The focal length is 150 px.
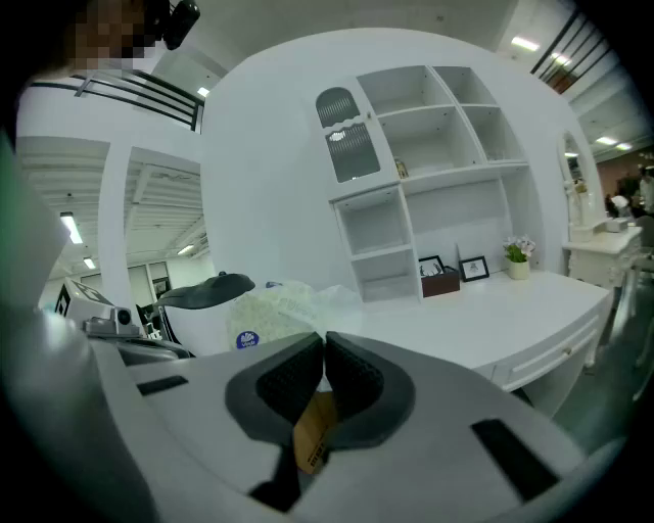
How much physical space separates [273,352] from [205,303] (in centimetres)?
75.2

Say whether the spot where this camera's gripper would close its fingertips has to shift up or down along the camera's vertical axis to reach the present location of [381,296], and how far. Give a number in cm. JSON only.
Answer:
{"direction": "down", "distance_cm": 14.2}

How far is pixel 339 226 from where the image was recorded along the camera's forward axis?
63.9 cm

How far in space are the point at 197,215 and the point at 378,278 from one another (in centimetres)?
389.3

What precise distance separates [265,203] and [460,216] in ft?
4.105

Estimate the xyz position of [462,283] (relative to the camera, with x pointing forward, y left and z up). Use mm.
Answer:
(628, -678, -124)

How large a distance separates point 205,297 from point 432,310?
98.0 cm

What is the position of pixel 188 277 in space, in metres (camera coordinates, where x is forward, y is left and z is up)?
(4.757, 5.387, -0.713)

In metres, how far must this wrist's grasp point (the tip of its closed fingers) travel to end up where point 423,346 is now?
0.428

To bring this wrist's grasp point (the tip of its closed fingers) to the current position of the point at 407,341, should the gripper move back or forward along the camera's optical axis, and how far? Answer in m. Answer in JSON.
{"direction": "forward", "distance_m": 0.304}

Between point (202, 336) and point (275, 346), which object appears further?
point (202, 336)

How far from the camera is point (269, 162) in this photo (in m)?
1.002

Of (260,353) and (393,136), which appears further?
(393,136)

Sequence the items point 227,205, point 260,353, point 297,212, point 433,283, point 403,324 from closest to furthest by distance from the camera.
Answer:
point 260,353
point 403,324
point 433,283
point 297,212
point 227,205

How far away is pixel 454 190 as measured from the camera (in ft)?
2.169

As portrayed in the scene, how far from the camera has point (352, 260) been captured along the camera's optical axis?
2.143ft

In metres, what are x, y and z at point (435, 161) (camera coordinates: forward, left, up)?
(0.658, -0.590, 0.531)

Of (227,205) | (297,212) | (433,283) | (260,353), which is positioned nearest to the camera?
(260,353)

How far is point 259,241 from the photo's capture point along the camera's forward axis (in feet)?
3.639

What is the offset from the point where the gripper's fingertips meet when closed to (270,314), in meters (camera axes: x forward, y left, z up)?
(0.035, 0.049, -0.001)

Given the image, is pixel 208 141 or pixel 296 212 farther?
pixel 208 141

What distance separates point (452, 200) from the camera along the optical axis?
674mm

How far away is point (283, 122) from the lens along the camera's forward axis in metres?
0.924

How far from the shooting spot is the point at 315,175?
2.964 feet

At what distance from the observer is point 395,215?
0.768m

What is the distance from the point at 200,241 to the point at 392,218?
5377 mm

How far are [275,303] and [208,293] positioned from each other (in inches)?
27.94
